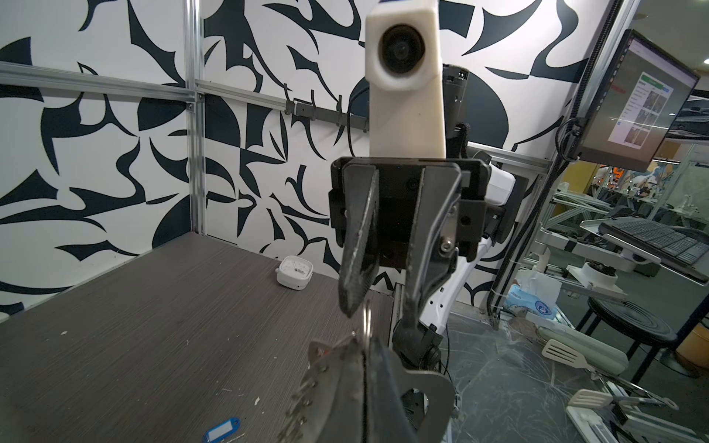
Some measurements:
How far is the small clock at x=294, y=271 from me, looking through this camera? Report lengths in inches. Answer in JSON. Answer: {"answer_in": 27.6}
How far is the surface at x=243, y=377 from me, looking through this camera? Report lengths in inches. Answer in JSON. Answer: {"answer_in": 18.0}
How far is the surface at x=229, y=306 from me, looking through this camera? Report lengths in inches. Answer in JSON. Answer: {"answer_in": 23.5}
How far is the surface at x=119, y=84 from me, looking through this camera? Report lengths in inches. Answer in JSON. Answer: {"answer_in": 21.9}
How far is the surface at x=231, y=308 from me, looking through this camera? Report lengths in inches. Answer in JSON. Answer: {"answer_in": 23.2}
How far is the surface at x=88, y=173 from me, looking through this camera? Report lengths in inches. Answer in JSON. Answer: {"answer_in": 22.2}
